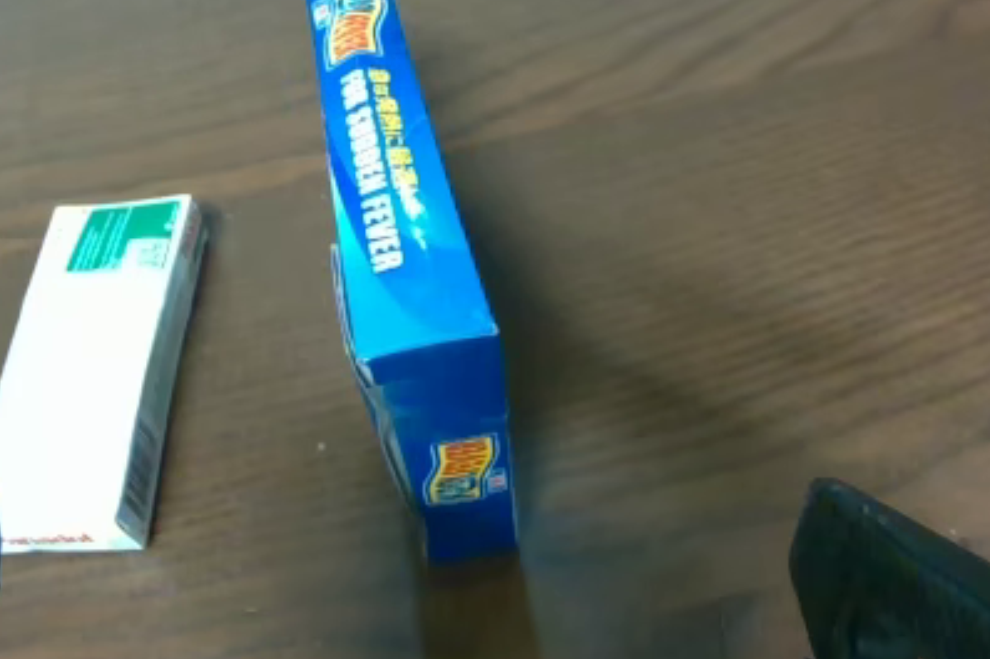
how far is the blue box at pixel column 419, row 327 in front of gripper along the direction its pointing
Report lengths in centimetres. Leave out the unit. 5.2
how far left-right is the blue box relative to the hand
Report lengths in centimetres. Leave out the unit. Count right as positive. 0.4
